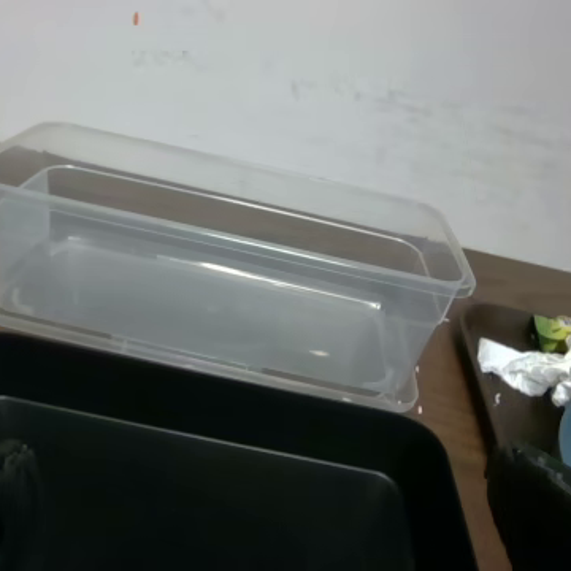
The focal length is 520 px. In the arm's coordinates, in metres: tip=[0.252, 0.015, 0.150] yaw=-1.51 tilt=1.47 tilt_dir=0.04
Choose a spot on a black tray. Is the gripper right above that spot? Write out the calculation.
Black tray: pixel (211, 473)
Going straight down, the gripper lands: below the image
Offset right in the image ≈ 0.006 m
Offset up in the image ≈ 0.122 m
Image right, in the arm's axes = (cos(yaw), sin(yaw)) = (cos(-1.51), sin(-1.51)) = (0.061, -0.998)
Image up, in the arm's axes = (-sin(yaw), cos(yaw)) = (0.998, 0.061)
Move = offset right × image right + offset up × image up = 0.006 × (0.061, -0.998) + 0.122 × (0.998, 0.061) = (0.122, 0.001) m
New position = tip + move = (0.252, 0.015) + (0.122, 0.001) = (0.374, 0.016) m
Length of the move = √(0.122² + 0.001²) = 0.122 m
Lined up (within 0.02 m)? 0.122 ≥ 0.02, so no
